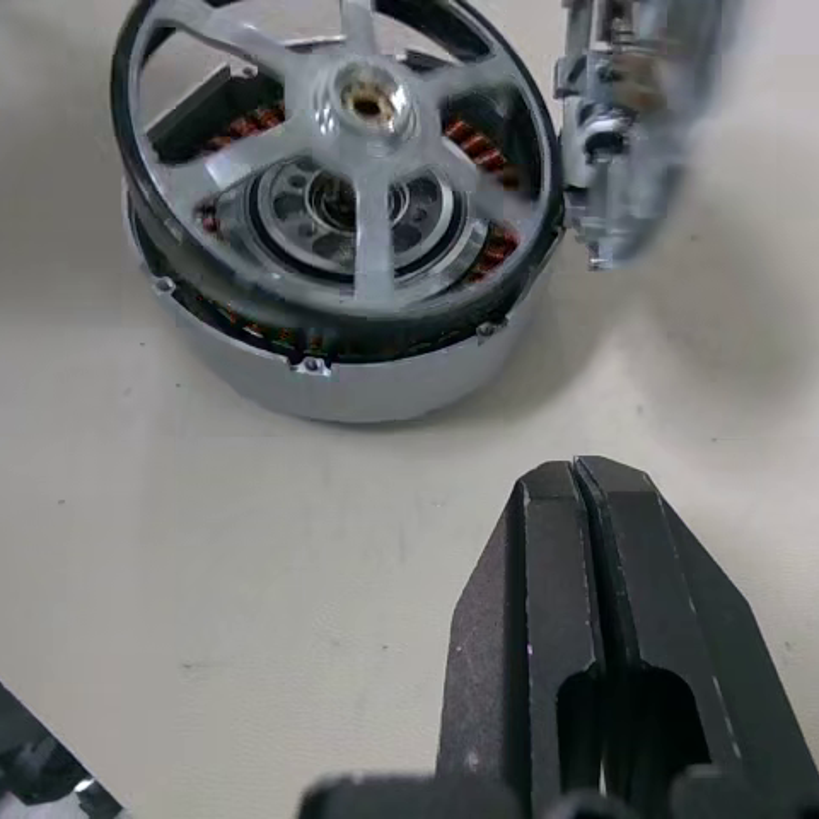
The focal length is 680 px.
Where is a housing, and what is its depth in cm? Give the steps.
Location: (360, 367)
Edges: (336, 34), (336, 422)
Size in the image = 422 − 34 = 388 px
Real size ≈ 7.8 cm
Distance = focal length × real size / size in the image = 680 × 7.8 / 388 = 13.7 cm
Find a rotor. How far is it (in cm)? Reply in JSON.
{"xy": [342, 137], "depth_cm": 12.5}
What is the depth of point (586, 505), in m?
0.08
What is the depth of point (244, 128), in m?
0.14
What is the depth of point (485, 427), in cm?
15.8
